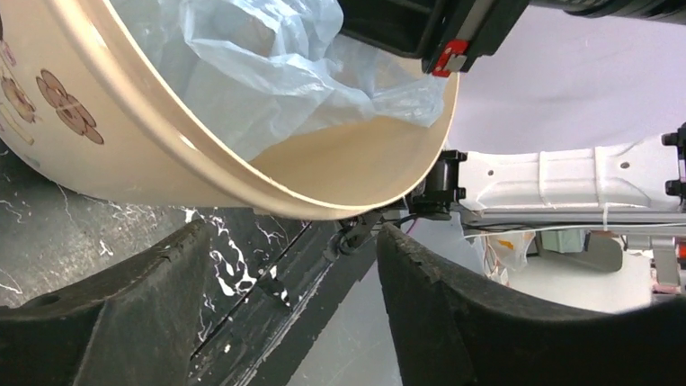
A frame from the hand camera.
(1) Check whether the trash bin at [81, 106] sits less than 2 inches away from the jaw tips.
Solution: No
